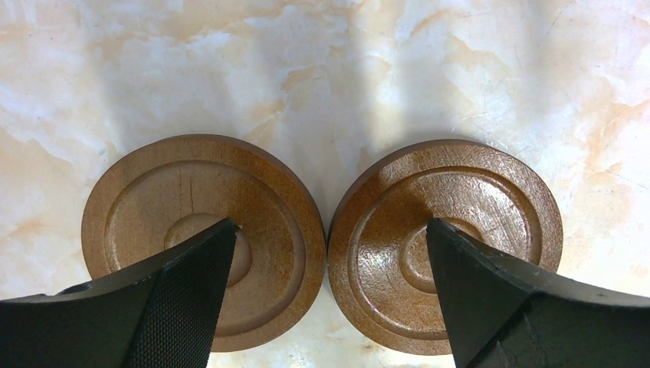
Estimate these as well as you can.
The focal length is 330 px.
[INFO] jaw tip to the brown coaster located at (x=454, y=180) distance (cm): 5.8
